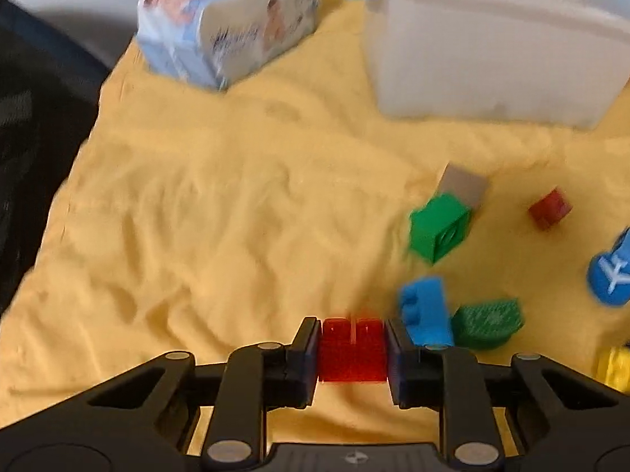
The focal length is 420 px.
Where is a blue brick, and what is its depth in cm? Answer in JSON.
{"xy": [428, 311], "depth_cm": 20.9}
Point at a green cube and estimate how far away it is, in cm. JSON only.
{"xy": [438, 230], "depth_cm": 23.4}
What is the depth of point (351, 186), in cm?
28.2
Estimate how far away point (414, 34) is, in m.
0.278
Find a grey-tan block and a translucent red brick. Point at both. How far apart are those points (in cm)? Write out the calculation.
Grey-tan block: pixel (460, 184), depth ≈ 26.0 cm
Translucent red brick: pixel (353, 357), depth ≈ 13.3 cm
Difference across the image ≈ 10.0 cm
Depth difference = 26.0 - 13.3 = 12.7 cm
Straight-line distance = √(difference across the image² + depth difference²) = √(10.0² + 12.7²) = 16.2 cm
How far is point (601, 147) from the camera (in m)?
0.346
